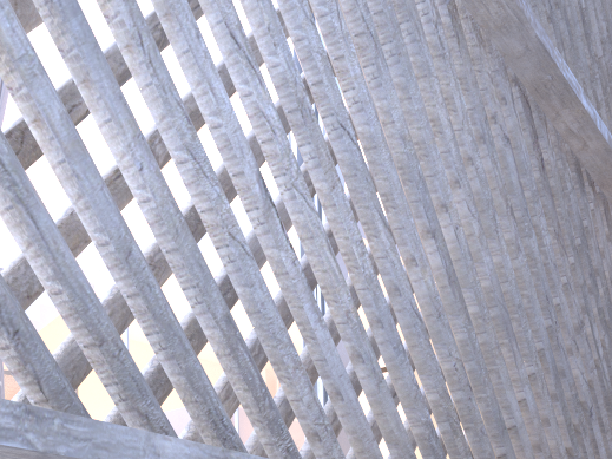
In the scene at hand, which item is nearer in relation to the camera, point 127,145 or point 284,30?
point 127,145

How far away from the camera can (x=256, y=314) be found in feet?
3.43

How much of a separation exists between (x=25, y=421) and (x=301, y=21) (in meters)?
0.75

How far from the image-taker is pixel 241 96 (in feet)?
3.72

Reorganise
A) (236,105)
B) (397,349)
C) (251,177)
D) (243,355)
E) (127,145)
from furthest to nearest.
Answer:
(236,105), (397,349), (251,177), (243,355), (127,145)

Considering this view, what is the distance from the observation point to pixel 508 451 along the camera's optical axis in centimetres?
160

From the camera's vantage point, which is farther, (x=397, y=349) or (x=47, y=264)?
(x=397, y=349)

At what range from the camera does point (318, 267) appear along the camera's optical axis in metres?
1.19

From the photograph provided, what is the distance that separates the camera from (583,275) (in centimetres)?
214

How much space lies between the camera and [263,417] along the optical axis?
999 mm

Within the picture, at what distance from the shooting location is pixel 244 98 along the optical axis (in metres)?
1.13

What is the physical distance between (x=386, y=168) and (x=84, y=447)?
0.81 metres

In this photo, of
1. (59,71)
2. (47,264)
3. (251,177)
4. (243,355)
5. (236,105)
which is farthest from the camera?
(236,105)

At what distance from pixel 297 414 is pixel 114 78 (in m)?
0.38

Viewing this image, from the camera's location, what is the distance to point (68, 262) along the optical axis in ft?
2.63

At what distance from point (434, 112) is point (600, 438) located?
89 centimetres

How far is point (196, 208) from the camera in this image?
1015 mm

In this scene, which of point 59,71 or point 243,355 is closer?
point 243,355

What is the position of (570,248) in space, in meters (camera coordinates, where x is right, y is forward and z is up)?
(0.53, 2.11, -0.04)

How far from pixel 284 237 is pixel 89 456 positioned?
0.50m

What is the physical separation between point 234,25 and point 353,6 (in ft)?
1.04

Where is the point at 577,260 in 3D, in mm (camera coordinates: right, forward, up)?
(553, 2125, -65)

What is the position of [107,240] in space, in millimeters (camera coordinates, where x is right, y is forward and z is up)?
(-165, 863, -9)
